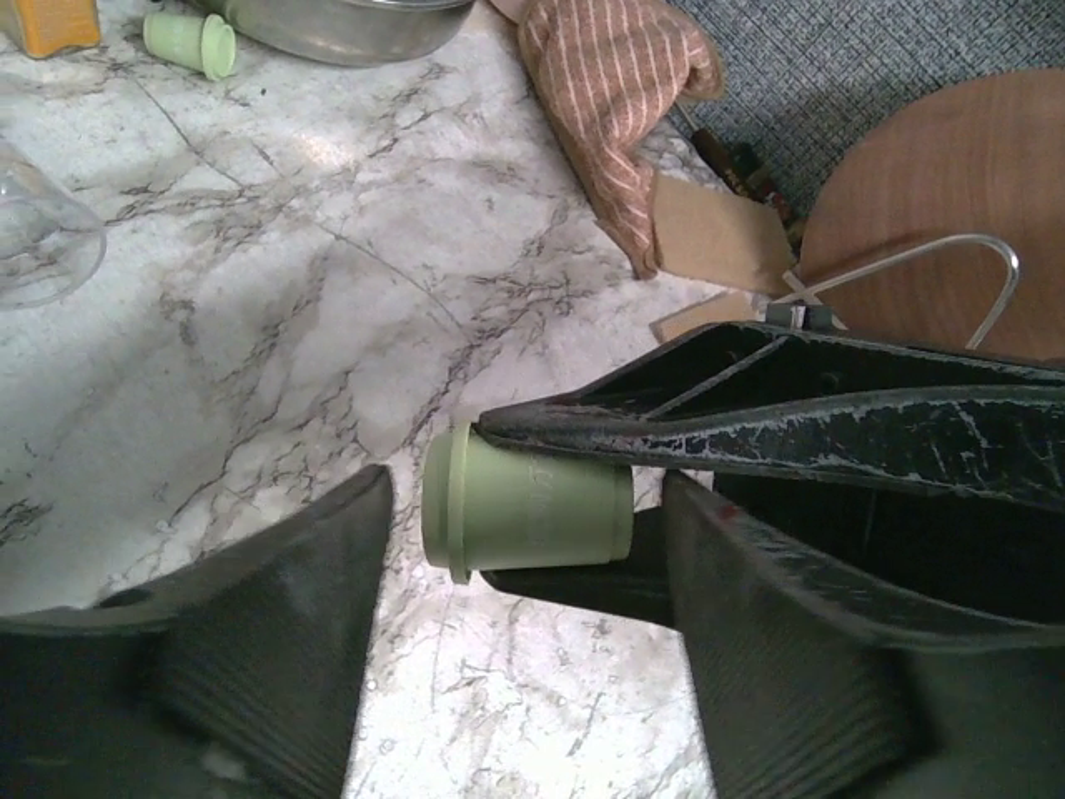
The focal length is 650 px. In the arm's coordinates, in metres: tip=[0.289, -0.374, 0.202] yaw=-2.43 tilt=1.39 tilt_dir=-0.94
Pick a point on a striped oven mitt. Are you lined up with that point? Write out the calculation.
Striped oven mitt: at (608, 62)
Where the gripper would land if lowered vertically: (504, 480)
Offset right in the picture ~ 0.125 m
Offset up in the picture ~ 0.396 m
Picture right, in the arm's axes = (cos(yaw), sin(yaw)) = (cos(-2.43), sin(-2.43)) = (-0.757, -0.653)
Picture up, in the arm's axes = (-sin(yaw), cos(yaw)) = (0.653, -0.757)
Move = offset right * picture right + offset up * picture up = 0.125 * (-0.757, -0.653) + 0.396 * (0.653, -0.757) = (0.164, -0.381) m
New position = tip + move = (0.289, -0.374) + (0.164, -0.381) = (0.453, -0.755) m
Distance to move = sqrt(0.164**2 + (-0.381)**2) = 0.415 m
Lined up (within 0.02 m)? 0.415 >= 0.02, so no
